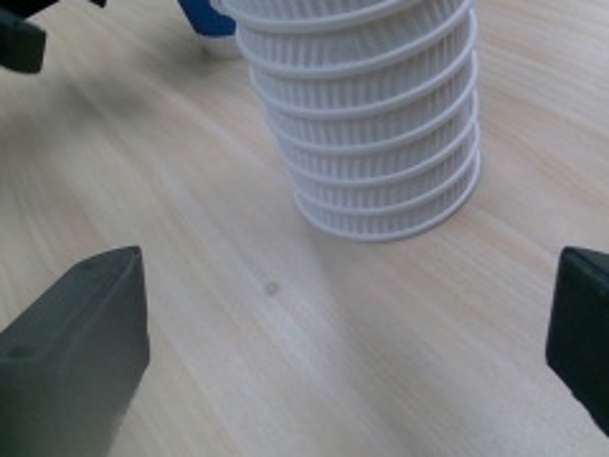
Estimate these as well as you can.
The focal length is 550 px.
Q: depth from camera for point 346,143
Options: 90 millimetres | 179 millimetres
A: 179 millimetres
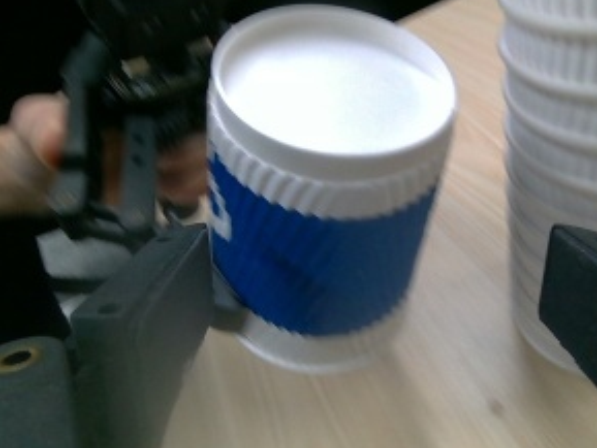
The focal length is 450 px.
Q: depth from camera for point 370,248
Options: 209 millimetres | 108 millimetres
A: 108 millimetres
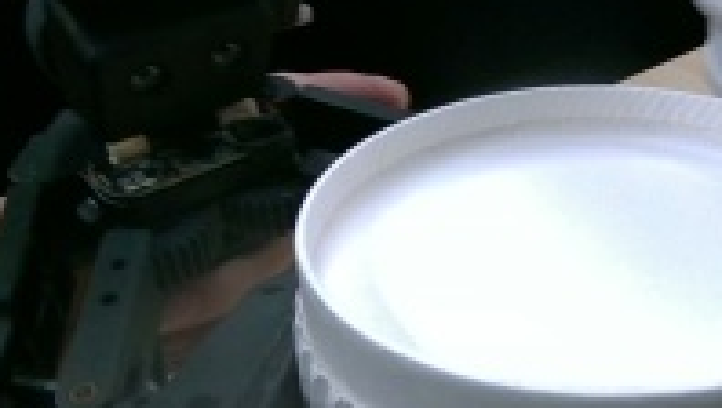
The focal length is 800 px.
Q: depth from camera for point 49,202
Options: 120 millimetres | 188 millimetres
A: 188 millimetres
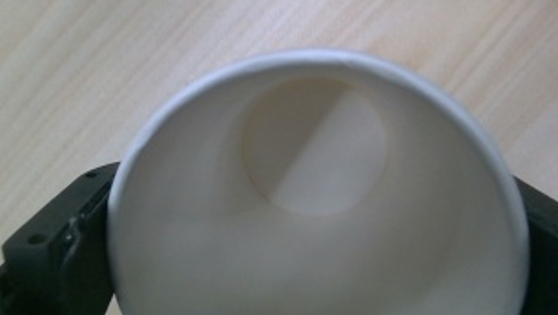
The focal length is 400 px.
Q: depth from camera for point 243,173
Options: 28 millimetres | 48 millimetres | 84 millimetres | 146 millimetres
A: 146 millimetres
